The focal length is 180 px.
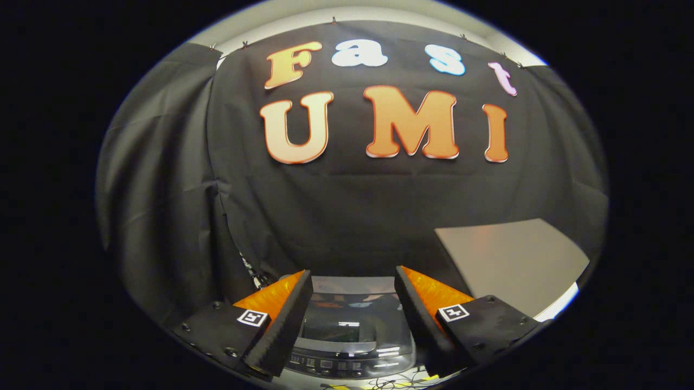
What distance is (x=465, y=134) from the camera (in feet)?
1.78

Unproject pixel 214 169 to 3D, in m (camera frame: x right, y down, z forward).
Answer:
(-0.612, -0.144, 0.590)

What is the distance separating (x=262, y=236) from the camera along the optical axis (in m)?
0.79

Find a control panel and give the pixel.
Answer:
[331,366]

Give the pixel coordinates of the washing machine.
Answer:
(347, 347)

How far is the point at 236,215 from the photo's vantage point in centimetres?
69.7

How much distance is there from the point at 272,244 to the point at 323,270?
30.8cm

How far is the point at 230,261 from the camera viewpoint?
680 mm

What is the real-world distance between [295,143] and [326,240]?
0.49m

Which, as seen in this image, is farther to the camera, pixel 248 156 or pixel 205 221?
pixel 248 156

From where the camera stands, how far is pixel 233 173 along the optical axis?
0.65 m

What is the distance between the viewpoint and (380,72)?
18.89 inches

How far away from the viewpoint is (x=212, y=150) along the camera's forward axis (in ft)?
1.82

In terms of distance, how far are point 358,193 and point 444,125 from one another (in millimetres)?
456

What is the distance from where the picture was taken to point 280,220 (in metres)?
0.75

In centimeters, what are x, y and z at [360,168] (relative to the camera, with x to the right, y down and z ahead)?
(3.0, -12.2, 63.4)

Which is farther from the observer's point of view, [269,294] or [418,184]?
[418,184]

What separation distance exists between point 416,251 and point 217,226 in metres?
0.94
